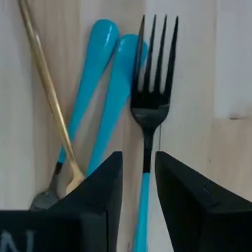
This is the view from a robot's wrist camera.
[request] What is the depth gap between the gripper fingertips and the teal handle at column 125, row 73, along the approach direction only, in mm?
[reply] 55 millimeters
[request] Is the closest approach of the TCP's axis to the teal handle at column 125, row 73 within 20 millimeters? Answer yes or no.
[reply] no
